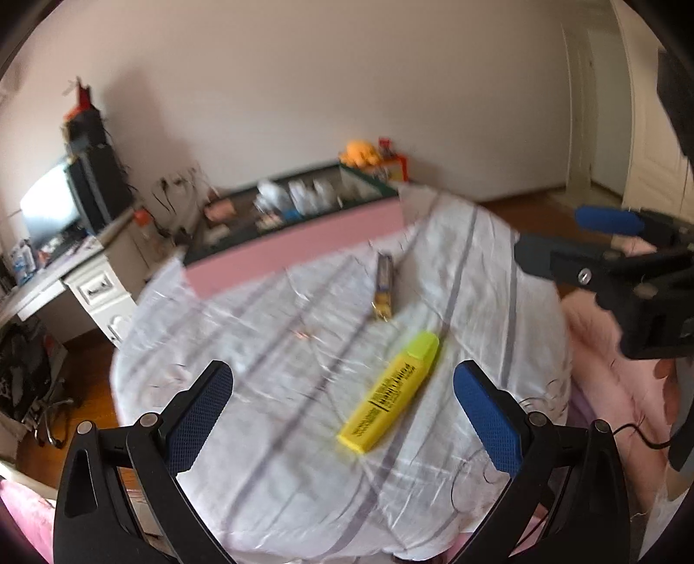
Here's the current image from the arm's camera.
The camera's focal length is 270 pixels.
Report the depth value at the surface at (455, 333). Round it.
19 centimetres
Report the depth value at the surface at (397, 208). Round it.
32 centimetres
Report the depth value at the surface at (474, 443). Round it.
13 centimetres
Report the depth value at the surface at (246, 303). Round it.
27 centimetres
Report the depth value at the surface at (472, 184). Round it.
171 centimetres
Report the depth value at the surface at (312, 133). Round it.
122 centimetres
